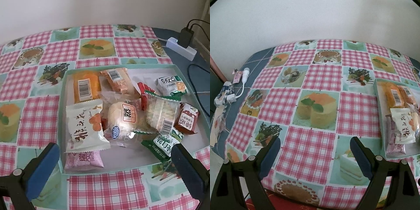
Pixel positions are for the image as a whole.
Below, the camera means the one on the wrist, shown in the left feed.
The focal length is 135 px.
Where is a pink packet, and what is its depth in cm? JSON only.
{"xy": [83, 160], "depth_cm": 18.7}
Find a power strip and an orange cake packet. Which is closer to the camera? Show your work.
Power strip: at (182, 49), depth: about 40.8 cm
Orange cake packet: at (87, 86), depth: about 25.7 cm
Comparison: 25.7 < 40.8
Closer to the camera: orange cake packet
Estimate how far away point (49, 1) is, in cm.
38.0
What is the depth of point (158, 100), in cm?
20.6
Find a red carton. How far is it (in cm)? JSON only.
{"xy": [187, 118], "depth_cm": 24.2}
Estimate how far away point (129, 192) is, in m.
0.182
